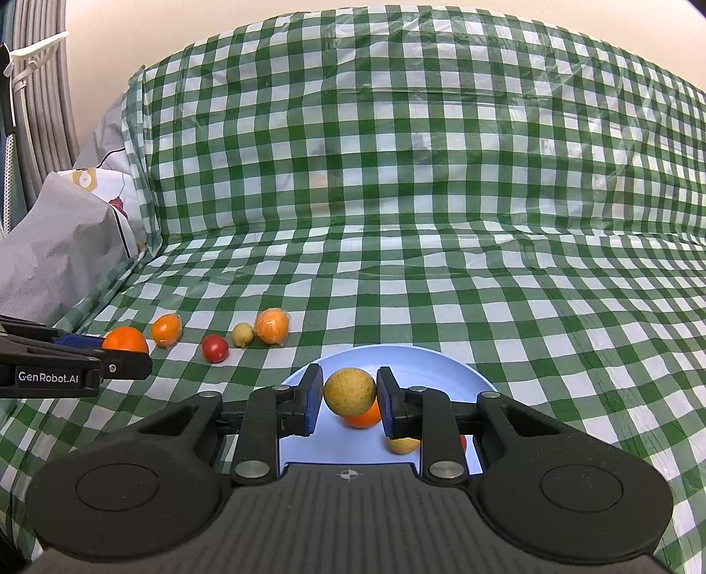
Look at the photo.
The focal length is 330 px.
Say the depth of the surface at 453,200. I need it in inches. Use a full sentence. The surface at 453,200 sits 22.1 in from the camera.
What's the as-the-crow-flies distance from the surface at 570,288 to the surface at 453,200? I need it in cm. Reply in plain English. Straight-line distance, the surface at 570,288 to the surface at 453,200: 26.7 cm.
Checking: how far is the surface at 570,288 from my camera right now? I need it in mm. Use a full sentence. In camera coordinates, the surface at 570,288 has a depth of 387 mm.
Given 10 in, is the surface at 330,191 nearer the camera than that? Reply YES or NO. NO
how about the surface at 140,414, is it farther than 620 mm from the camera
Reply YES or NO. NO
